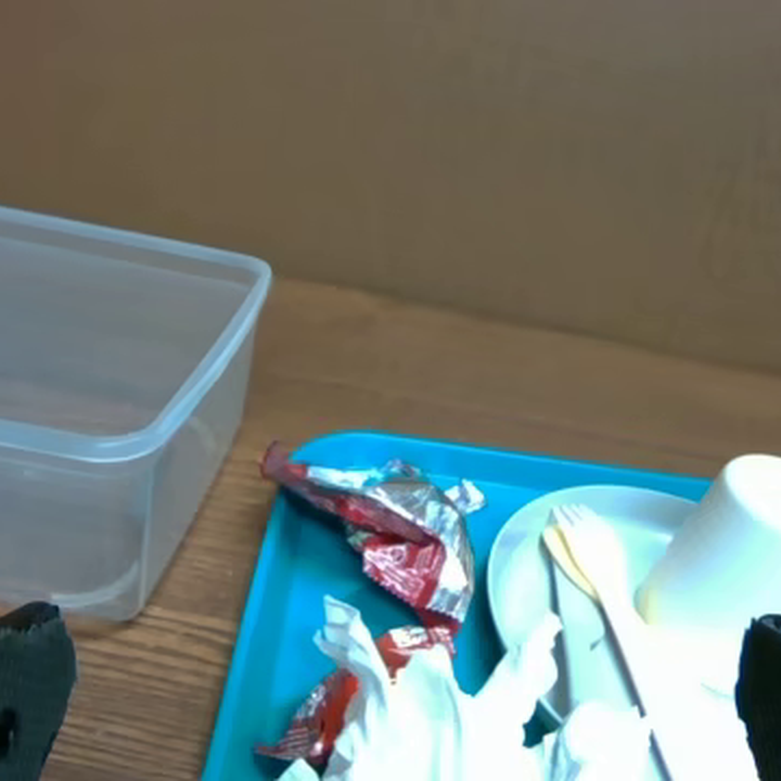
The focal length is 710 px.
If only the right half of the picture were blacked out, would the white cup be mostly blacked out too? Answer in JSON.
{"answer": "yes"}

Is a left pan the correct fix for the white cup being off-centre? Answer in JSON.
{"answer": "no"}

